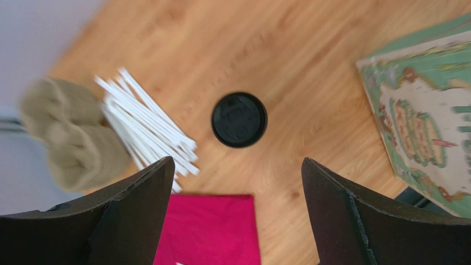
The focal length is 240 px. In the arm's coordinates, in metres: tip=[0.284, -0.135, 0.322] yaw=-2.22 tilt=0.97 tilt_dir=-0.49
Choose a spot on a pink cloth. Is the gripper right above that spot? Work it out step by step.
Pink cloth: at (212, 229)
Spot straight below the gripper: (277, 157)
Error right in the picture ~ -0.120 m
Error up in the picture ~ -0.138 m
Picture right, in the arm's axes = (cos(yaw), sin(yaw)) = (cos(-2.22), sin(-2.22)) = (-0.605, -0.797)
Picture up, in the arm's axes = (-sin(yaw), cos(yaw)) = (0.797, -0.605)
Move = error right * picture right + error up * picture up = -0.120 * (-0.605, -0.797) + (-0.138) * (0.797, -0.605) = (-0.037, 0.179) m
New position = tip + move = (0.284, -0.135) + (-0.037, 0.179) = (0.247, 0.044) m
Length of the move = sqrt((-0.037)**2 + 0.179**2) = 0.183 m
Lined up (within 0.02 m)? 0.183 >= 0.02, so no
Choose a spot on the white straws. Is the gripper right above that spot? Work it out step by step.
White straws: at (146, 124)
Spot straight below the gripper: (277, 157)
Error right in the picture ~ -0.268 m
Error up in the picture ~ 0.064 m
Picture right, in the arm's axes = (cos(yaw), sin(yaw)) = (cos(-2.22), sin(-2.22)) = (-0.605, -0.797)
Picture up, in the arm's axes = (-sin(yaw), cos(yaw)) = (0.797, -0.605)
Move = error right * picture right + error up * picture up = -0.268 * (-0.605, -0.797) + 0.064 * (0.797, -0.605) = (0.213, 0.175) m
New position = tip + move = (0.284, -0.135) + (0.213, 0.175) = (0.497, 0.040) m
Length of the move = sqrt(0.213**2 + 0.175**2) = 0.276 m
Lined up (within 0.02 m)? 0.276 >= 0.02, so no
